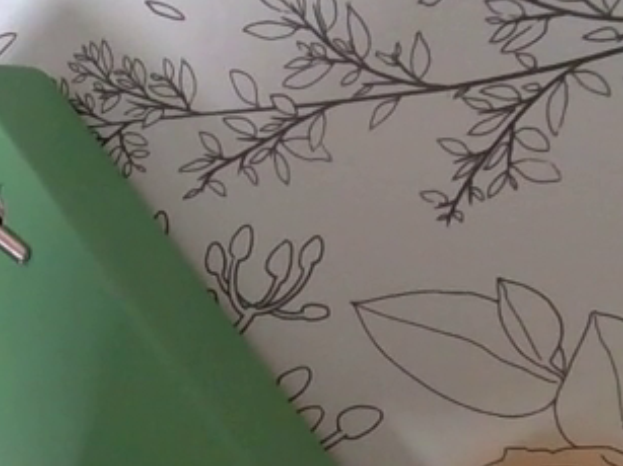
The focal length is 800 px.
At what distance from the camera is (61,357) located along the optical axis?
0.296 ft

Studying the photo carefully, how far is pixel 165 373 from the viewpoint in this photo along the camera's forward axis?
87 mm

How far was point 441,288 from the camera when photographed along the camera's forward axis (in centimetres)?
9.9

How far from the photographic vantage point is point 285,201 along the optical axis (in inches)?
4.03

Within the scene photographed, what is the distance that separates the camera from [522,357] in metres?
0.10

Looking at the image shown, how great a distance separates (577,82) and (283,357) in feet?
0.16

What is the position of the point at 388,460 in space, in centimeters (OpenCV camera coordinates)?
(1.0, 2.9, 10.2)

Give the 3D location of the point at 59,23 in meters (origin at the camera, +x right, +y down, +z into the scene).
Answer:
(-0.035, -0.029, 0.108)

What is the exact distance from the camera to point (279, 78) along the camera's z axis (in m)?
0.10

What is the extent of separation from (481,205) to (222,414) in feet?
0.13

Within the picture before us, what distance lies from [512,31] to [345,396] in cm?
4.8

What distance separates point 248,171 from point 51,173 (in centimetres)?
2.5

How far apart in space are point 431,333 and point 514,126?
2.6cm

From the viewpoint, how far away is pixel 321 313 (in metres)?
0.10

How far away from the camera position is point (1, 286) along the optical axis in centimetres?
9.2

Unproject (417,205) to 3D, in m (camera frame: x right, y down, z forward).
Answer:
(0.012, -0.003, 0.098)

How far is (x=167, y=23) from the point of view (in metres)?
0.10
